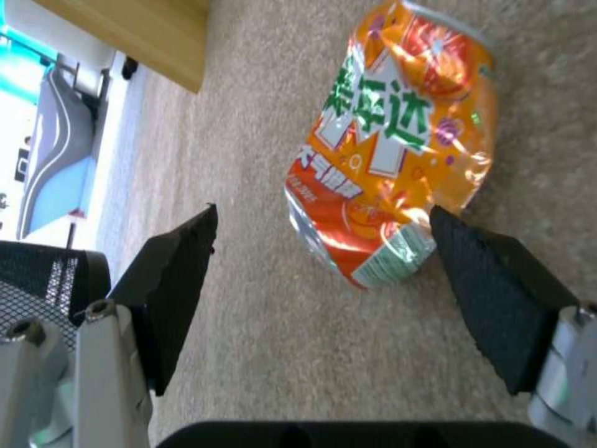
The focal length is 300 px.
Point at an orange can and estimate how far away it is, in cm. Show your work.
Position in the image: (398, 145)
Edges: (321, 114), (479, 187)
Span in the image = √((479 - 321)² + (187 - 114)²) = 174 px
Physical span ≈ 8.9 cm
Depth = focal length · physical span / span in the image = 300 · 8.9 / 174 = 15.3 cm
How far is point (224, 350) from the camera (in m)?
0.304
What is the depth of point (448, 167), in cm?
13.0
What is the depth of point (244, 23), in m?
0.410
